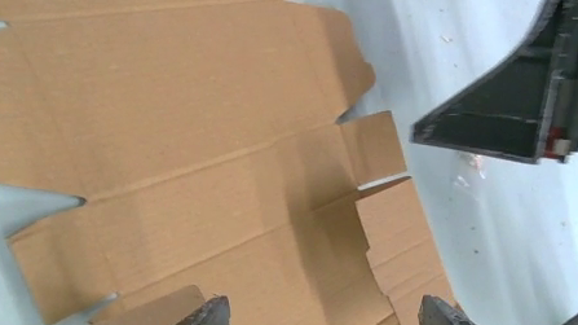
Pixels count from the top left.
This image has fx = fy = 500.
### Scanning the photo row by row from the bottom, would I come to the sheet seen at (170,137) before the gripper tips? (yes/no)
no

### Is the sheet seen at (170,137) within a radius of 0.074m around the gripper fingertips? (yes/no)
no

